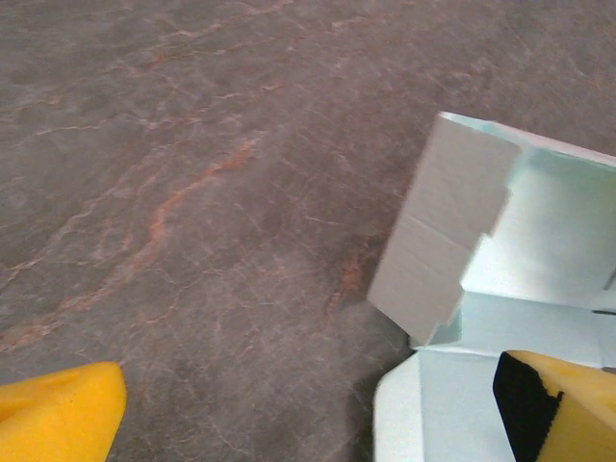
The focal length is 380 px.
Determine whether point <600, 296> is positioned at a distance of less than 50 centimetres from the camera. yes
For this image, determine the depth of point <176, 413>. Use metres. About 0.176 metres.
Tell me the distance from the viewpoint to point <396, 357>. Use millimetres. Estimated at 216 millimetres.
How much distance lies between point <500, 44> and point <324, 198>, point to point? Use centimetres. About 26.6 centimetres apart.
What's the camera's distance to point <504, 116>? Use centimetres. It's 32.2 centimetres away.
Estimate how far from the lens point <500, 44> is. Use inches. Somewhere near 14.2 inches.
